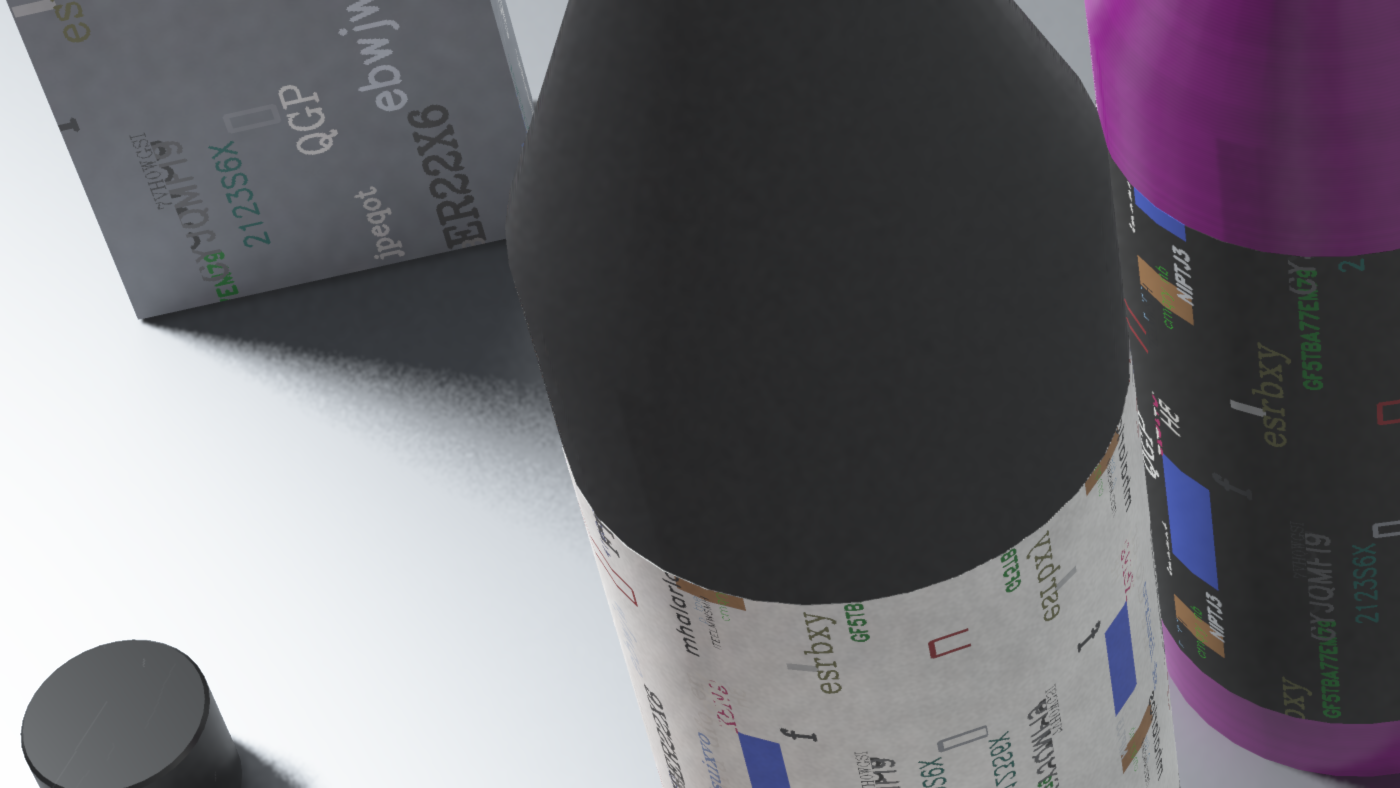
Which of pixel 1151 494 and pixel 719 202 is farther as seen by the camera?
pixel 1151 494

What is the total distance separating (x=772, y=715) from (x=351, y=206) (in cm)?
25.4

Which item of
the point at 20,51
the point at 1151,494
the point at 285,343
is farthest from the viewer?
the point at 20,51

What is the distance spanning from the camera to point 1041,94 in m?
0.440

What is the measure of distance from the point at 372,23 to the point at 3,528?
11.9 centimetres

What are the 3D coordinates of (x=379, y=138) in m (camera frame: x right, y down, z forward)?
(-0.061, -0.049, 0.699)

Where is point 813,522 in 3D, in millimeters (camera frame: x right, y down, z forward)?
(14, 16, 448)

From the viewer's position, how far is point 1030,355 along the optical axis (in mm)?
441

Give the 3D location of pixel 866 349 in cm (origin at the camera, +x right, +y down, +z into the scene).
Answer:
(1.9, -0.5, 43.0)

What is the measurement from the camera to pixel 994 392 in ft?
1.444

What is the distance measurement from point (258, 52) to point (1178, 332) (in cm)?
21.0

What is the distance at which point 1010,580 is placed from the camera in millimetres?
465

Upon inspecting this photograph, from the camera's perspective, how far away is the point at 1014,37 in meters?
0.438

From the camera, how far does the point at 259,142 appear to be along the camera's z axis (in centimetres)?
69.5

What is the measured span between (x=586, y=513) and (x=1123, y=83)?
100 mm

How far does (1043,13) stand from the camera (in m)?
0.742

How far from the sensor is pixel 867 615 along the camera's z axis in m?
0.462

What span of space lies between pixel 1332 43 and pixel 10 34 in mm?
378

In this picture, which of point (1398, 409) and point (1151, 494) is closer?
point (1398, 409)

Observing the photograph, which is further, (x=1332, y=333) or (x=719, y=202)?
(x=1332, y=333)

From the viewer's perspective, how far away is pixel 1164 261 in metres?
0.535

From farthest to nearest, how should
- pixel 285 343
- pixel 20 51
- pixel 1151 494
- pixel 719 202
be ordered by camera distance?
pixel 20 51 > pixel 285 343 > pixel 1151 494 > pixel 719 202
